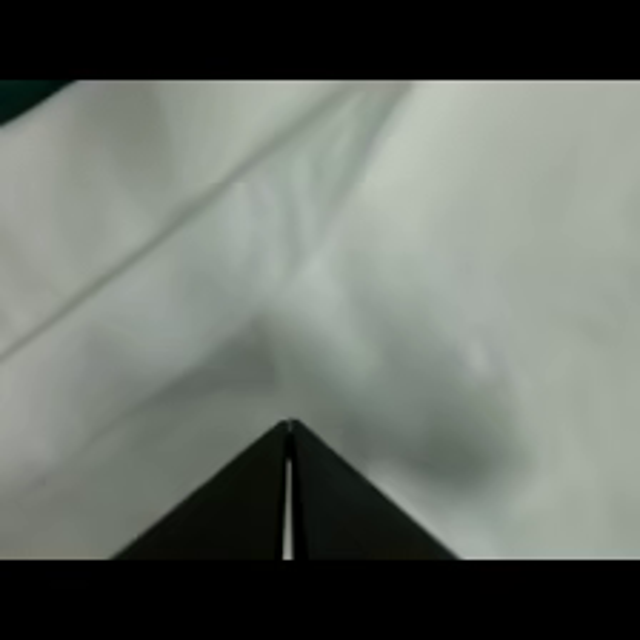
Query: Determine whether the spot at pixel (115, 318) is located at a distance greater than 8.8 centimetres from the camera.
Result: Yes.
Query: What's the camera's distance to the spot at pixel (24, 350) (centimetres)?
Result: 15.6 centimetres.
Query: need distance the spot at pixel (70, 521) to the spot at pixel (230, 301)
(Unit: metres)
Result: 0.065 metres.
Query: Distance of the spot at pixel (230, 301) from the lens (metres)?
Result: 0.173 metres.
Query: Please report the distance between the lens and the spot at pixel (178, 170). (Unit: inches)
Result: 6.5 inches.
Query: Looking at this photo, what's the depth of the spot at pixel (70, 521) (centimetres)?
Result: 16.1 centimetres.
